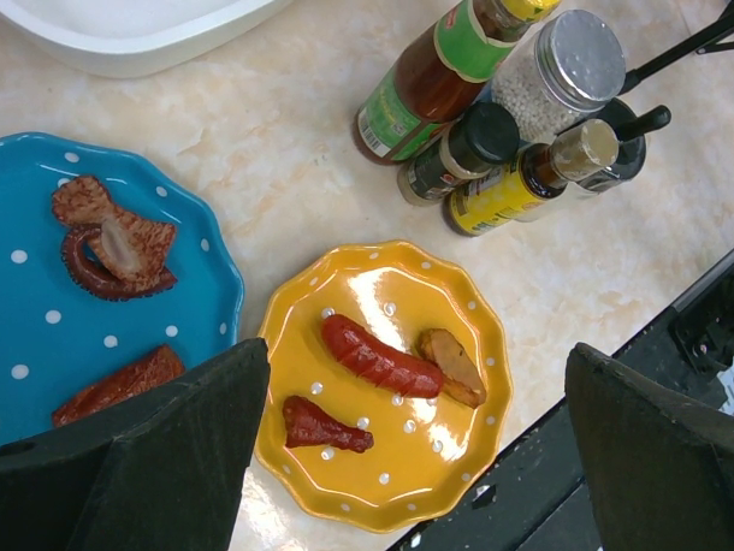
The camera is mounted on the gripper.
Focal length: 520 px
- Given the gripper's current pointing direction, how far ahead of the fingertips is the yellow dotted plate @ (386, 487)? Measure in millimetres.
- 46 mm
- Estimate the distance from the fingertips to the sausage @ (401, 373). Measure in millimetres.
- 200 mm
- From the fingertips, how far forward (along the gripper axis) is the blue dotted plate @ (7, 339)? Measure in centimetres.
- 7.8 cm
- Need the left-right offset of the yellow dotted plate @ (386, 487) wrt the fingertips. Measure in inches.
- left 0.7 in
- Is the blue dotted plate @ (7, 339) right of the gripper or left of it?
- left
